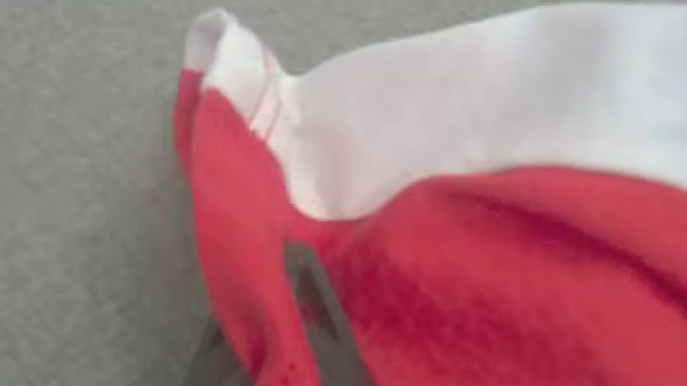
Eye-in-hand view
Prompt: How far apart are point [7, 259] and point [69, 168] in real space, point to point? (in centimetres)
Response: Approximately 2.7 centimetres

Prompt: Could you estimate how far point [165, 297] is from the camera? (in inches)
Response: Approximately 4.9 inches

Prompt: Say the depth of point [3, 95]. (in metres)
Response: Approximately 0.137 metres

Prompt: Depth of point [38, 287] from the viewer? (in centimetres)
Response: Approximately 11.6 centimetres

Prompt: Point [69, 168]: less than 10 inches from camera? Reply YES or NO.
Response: YES

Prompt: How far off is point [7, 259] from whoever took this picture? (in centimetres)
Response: Approximately 11.7 centimetres

